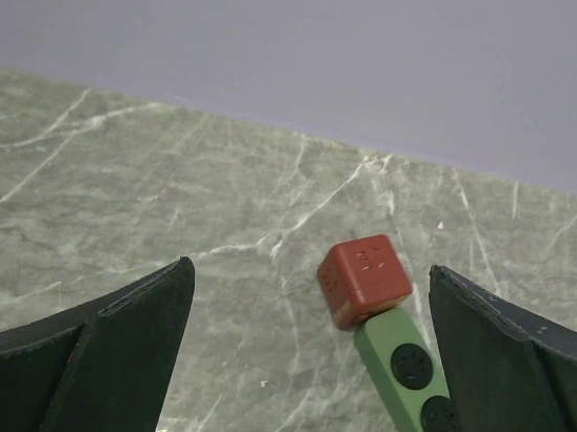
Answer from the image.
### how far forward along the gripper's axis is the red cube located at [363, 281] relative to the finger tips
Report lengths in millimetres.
Still 91 mm.

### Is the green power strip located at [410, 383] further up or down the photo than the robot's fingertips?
In the photo, the green power strip located at [410, 383] appears further down.

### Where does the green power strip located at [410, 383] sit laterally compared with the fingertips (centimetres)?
My estimate is 7.1 cm to the right.

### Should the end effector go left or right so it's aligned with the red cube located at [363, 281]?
For the red cube located at [363, 281], it's right.

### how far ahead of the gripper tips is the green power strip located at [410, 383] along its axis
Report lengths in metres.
0.027 m in the pointing direction.

